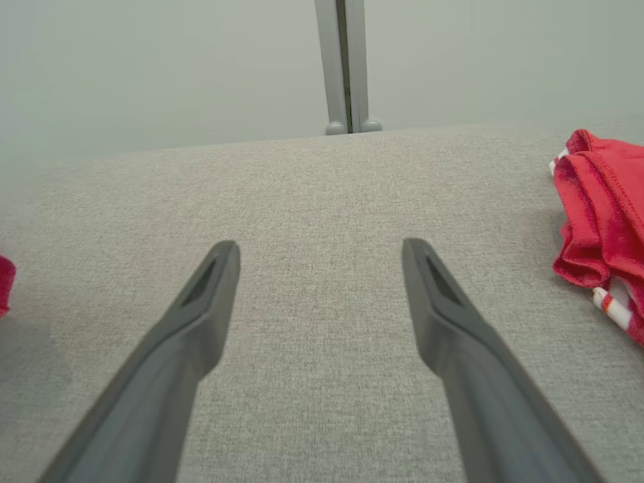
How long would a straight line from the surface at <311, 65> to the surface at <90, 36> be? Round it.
About 43 centimetres apart.
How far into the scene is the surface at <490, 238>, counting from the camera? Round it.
The depth is 26 centimetres.
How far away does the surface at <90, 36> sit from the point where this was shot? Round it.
It's 73 centimetres away.
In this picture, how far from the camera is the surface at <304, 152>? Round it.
I'd say 41 centimetres.
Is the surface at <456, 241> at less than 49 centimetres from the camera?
yep
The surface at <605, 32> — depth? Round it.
Close to 66 centimetres.
